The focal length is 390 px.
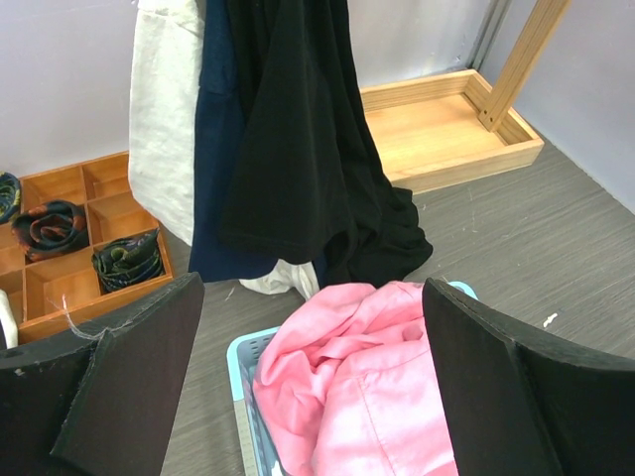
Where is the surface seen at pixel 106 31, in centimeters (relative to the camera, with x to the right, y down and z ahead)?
(-29.4, -29.0, 53.5)

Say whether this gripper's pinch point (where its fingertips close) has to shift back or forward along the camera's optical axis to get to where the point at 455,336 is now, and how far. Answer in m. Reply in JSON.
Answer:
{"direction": "back", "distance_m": 0.035}

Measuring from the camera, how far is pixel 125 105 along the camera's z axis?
619mm

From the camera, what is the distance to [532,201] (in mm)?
667

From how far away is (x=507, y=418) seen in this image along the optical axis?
3.32 inches

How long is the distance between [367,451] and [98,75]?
61.3cm

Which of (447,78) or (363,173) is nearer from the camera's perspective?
(363,173)

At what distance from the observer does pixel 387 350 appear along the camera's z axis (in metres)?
0.399

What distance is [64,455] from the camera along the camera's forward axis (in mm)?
72

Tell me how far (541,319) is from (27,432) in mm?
605

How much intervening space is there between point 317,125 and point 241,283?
12.30 inches

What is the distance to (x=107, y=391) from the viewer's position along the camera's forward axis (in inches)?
3.23

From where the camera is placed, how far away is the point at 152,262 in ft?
1.663

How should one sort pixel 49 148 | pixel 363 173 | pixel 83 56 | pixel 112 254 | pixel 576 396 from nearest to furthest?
pixel 576 396, pixel 363 173, pixel 112 254, pixel 83 56, pixel 49 148

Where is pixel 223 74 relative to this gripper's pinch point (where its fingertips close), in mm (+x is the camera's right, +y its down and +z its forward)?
(-51, -111, 71)

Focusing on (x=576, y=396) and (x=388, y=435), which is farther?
(x=388, y=435)

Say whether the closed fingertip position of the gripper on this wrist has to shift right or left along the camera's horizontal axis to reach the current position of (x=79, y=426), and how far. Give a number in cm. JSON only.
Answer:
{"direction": "left", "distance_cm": 4.3}

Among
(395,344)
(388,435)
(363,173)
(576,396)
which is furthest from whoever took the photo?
(363,173)

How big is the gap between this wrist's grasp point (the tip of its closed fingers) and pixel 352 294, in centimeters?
32.5

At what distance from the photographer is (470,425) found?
10.3cm

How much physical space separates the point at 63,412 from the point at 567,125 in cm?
93.7

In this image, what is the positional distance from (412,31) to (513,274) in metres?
0.528

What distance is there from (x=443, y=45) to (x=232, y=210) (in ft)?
2.566

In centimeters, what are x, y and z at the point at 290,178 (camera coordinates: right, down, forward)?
(-1.9, -4.2, 26.5)

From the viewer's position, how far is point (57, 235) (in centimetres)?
53.4

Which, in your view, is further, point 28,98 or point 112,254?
point 28,98

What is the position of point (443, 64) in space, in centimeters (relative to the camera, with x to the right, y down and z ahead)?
(29.1, -40.7, 89.9)
